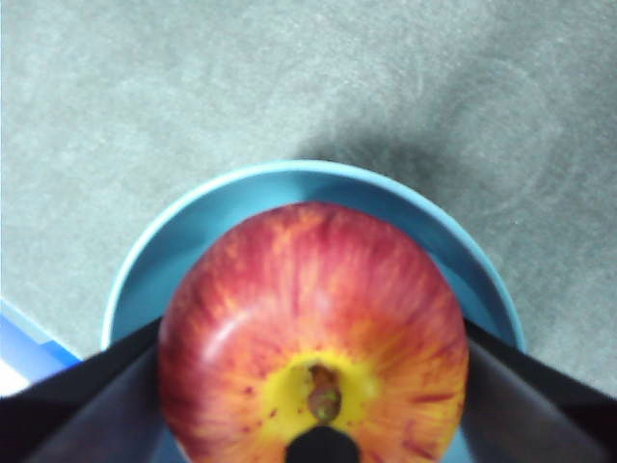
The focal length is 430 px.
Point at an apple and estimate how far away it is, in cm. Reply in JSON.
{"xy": [313, 318], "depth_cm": 8.1}
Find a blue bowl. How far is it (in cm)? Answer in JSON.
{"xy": [191, 224], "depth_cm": 13.4}
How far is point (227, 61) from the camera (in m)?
0.172
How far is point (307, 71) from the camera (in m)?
0.168
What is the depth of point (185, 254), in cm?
14.6
